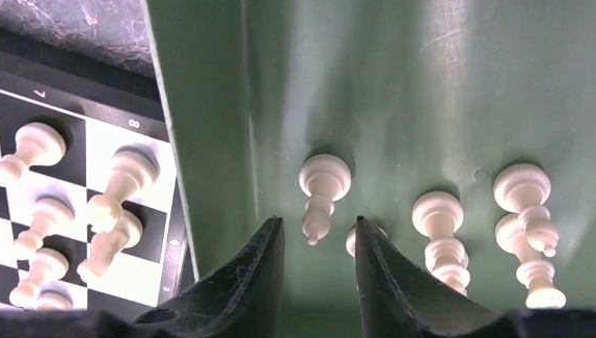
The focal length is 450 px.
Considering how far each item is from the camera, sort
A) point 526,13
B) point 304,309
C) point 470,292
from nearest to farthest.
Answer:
point 526,13
point 470,292
point 304,309

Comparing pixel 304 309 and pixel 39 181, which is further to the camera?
pixel 304 309

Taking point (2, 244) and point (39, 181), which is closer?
point (39, 181)

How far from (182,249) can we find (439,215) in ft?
0.34

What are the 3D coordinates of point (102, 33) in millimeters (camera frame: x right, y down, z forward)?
(-65, -45, 154)

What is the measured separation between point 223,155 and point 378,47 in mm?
59

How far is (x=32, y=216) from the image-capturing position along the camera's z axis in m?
0.18

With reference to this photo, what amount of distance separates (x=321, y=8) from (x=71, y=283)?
0.17 meters

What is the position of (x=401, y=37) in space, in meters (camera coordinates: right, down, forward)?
(0.032, -0.041, 0.138)

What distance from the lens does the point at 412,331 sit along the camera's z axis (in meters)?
0.06

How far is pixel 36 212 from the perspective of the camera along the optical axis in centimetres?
17.8

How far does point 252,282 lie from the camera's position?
0.299ft

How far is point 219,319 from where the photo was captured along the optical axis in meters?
0.07

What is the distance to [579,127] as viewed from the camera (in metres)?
0.15

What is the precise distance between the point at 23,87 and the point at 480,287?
19.5 cm

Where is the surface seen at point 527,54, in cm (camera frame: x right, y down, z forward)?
(7.2, -3.6, 13.5)

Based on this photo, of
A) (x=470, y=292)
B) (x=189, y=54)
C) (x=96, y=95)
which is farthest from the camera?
(x=470, y=292)

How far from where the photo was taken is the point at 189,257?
19.1cm

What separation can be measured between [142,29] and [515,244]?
15.4 centimetres

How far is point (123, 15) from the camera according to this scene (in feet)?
0.49

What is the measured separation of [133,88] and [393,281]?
0.354ft

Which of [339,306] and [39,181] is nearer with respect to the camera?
[39,181]

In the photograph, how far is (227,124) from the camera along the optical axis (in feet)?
0.46
